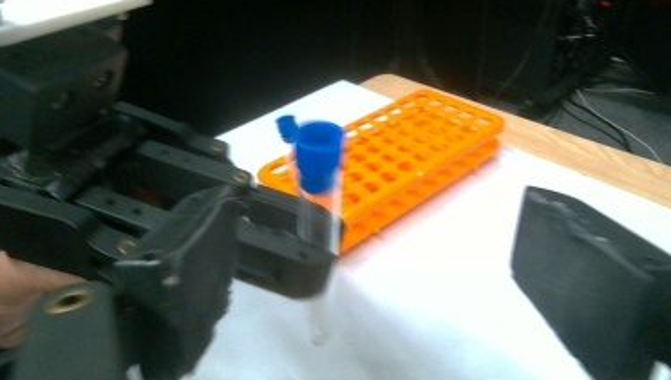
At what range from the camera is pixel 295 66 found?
1.190 metres

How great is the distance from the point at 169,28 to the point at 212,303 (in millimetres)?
916

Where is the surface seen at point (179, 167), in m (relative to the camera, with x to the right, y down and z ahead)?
(-0.062, -0.009, 0.156)

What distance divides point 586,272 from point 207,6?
0.999 m

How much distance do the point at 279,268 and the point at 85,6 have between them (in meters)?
0.098

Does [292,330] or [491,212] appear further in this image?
[491,212]

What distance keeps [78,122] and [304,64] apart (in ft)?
3.755

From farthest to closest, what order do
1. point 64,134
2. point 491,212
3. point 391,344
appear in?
point 491,212
point 391,344
point 64,134

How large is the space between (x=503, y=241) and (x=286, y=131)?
21.0 cm

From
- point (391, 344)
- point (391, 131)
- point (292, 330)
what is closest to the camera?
point (391, 344)

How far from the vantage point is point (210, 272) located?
7.5 cm

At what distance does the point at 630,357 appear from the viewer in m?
0.067

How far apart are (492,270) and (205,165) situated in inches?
10.02

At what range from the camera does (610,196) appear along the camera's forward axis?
14.45 inches

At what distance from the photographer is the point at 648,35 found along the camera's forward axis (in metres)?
1.516

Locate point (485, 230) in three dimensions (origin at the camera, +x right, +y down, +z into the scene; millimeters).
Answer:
(136, 37, 356)

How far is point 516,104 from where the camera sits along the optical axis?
5.154 ft

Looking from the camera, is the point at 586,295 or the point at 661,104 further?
the point at 661,104

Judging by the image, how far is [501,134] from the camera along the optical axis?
499mm

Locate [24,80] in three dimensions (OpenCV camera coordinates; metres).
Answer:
(-0.086, -0.030, 0.108)

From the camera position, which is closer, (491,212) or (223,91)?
(491,212)

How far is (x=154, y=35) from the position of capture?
82.5 cm

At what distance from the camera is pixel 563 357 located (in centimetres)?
26.0
